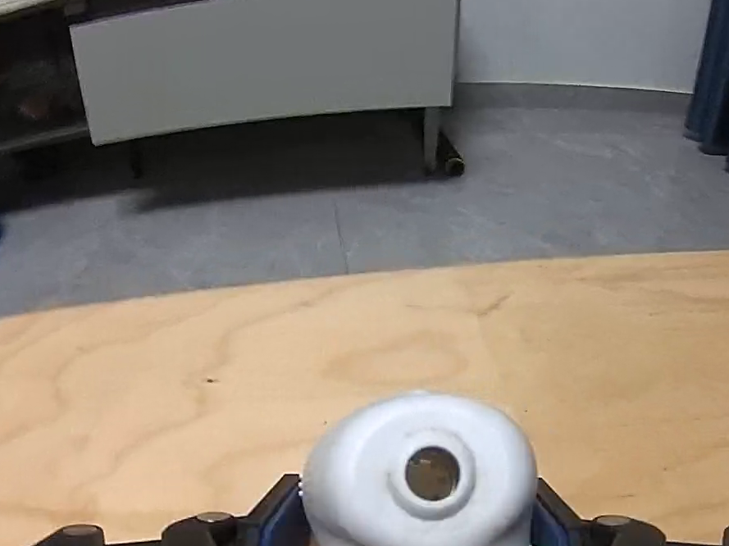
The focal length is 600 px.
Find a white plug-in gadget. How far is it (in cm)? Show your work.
Pixel: (419, 492)
Edge pixels: (312, 527), (529, 527)
Size in pixels = 529 - 312 = 217 px
Actual size: about 4.0 cm
Distance = focal length * actual size / size in pixels = 600 * 4.0 / 217 = 11.1 cm
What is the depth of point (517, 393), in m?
0.20
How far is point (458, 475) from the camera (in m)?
0.10
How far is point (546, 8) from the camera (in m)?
1.34
